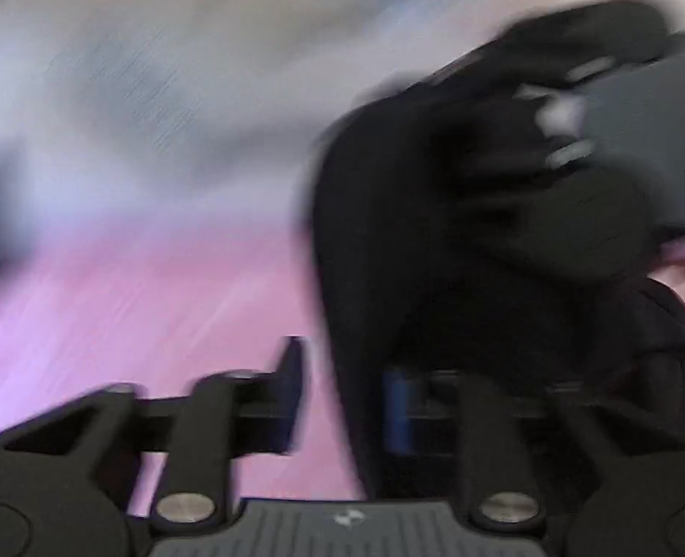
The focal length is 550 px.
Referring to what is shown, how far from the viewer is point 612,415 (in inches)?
3.35

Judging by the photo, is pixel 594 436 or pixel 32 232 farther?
pixel 32 232

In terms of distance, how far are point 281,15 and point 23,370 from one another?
5.634 ft

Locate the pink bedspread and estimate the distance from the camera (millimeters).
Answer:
(61,336), 571 millimeters

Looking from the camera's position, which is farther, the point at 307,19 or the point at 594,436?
the point at 307,19

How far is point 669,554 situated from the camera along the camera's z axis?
5.0 centimetres

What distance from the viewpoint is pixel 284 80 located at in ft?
2.637

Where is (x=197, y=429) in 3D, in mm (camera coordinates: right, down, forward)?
(-23, 25, 84)

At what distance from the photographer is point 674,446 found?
7.3cm

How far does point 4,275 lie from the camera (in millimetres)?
588

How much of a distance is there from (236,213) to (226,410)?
639 mm

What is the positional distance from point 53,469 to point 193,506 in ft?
0.071

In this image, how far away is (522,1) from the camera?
188.1 centimetres

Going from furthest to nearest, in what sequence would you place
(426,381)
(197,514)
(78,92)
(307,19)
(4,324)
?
(307,19), (78,92), (4,324), (426,381), (197,514)

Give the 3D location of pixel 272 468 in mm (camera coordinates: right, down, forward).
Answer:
(-70, 192, 523)

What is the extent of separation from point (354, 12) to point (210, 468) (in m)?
2.166

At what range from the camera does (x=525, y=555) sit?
5.5cm

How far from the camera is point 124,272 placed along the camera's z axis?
26.98 inches
